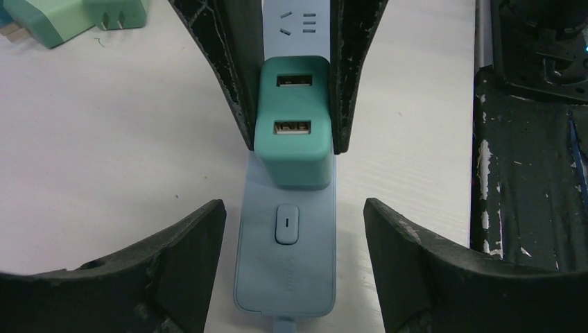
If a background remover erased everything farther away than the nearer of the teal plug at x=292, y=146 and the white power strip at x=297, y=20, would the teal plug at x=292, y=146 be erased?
No.
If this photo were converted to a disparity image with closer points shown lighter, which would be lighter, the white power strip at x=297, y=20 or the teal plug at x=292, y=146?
The teal plug.
